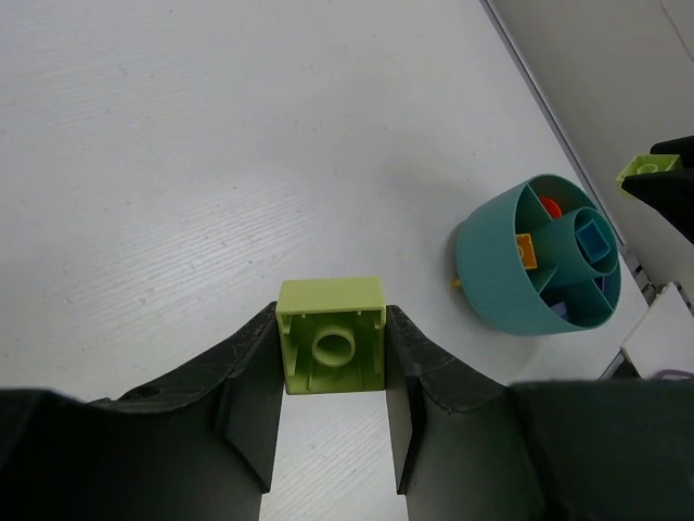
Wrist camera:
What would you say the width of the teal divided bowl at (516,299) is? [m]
about 0.142m

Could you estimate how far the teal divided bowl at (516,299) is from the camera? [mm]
about 368mm

